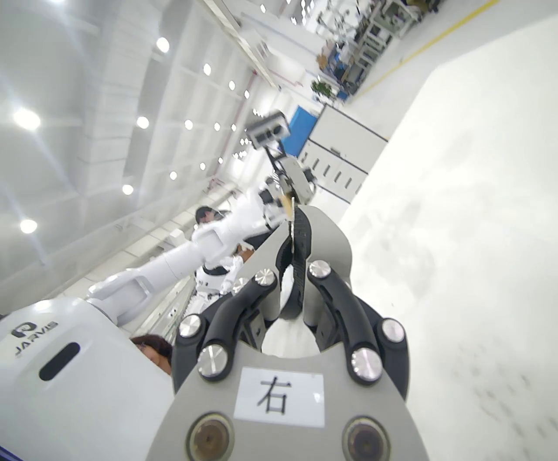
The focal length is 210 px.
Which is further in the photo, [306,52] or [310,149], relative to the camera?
[306,52]

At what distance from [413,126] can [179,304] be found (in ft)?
18.909

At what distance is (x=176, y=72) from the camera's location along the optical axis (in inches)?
137.28

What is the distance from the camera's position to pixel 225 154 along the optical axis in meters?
6.184

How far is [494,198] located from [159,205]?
5609mm

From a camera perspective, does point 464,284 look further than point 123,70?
No

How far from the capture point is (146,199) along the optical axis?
4.356 meters

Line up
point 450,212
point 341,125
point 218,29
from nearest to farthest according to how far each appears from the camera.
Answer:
point 450,212, point 341,125, point 218,29

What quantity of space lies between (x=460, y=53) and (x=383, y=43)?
376.3 cm

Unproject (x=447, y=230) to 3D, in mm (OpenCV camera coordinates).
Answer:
(221, 14, 265)

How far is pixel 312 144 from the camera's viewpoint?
2.240m

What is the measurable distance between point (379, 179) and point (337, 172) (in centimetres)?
193.4

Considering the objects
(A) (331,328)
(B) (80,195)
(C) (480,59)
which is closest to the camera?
(A) (331,328)

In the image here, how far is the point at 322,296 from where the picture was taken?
8.0 centimetres

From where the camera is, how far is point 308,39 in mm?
4659

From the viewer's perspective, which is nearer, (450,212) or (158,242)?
(450,212)

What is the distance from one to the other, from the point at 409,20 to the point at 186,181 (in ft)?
19.694

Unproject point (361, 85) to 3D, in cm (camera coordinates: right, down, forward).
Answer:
(211.2, -346.0, 523.4)

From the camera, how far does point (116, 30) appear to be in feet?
7.475

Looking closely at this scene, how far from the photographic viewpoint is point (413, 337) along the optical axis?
0.791ft

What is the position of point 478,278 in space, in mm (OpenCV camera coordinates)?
(203, 60, 200)

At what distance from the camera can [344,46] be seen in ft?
15.310

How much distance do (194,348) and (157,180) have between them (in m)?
5.139
